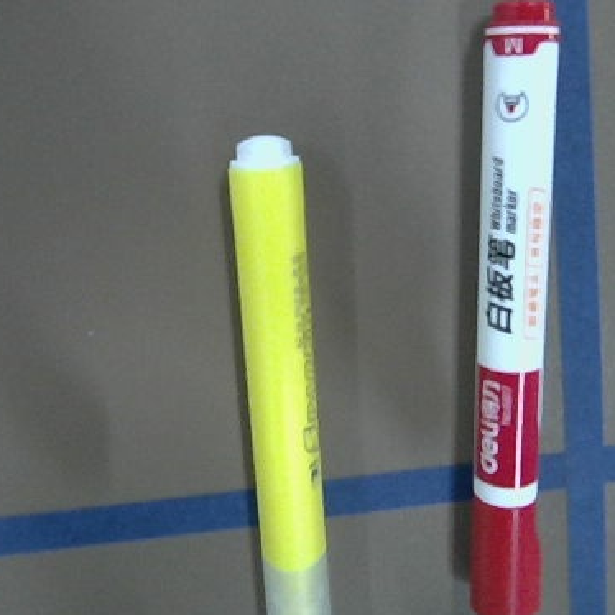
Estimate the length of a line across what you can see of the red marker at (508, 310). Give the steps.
Physical size ≈ 1.5 cm
Endpoints: (479, 310), (547, 312)
Apparent size = √((547 - 479)² + (312 - 310)²) = 68 px
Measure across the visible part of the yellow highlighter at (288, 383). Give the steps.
Physical size ≈ 1.6 cm
Endpoints: (246, 386), (315, 382)
Apparent size = √((315 - 246)² + (386 - 382)²) = 69 px
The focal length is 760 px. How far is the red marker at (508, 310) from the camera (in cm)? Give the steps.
Depth = focal length · physical size / apparent size = 760 · 1.5 / 68 = 16.8 cm
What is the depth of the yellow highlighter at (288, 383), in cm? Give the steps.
Depth = focal length · physical size / apparent size = 760 · 1.6 / 69 = 17.6 cm
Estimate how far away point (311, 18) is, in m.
0.17
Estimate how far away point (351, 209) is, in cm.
17.8
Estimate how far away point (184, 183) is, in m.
0.17
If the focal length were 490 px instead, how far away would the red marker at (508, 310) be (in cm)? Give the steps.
Depth = focal length · physical size / apparent size = 490 · 1.5 / 68 = 10.8 cm
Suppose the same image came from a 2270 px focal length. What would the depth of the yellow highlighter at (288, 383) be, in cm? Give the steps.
Depth = focal length · physical size / apparent size = 2270 · 1.6 / 69 = 52.6 cm
